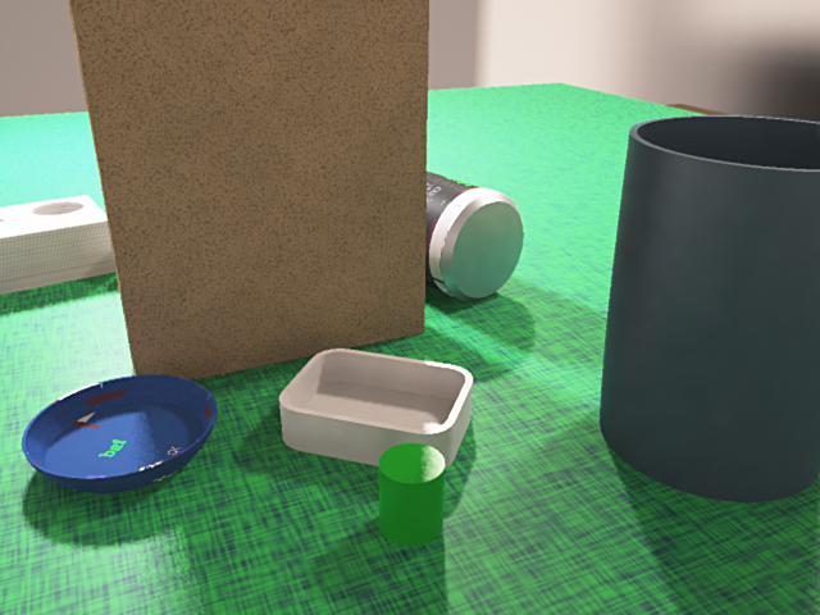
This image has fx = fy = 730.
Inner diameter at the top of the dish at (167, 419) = 7.2 centimetres
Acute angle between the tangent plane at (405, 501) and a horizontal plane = 90 degrees
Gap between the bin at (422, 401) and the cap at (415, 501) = 1.7 centimetres
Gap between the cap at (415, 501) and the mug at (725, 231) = 8.1 centimetres
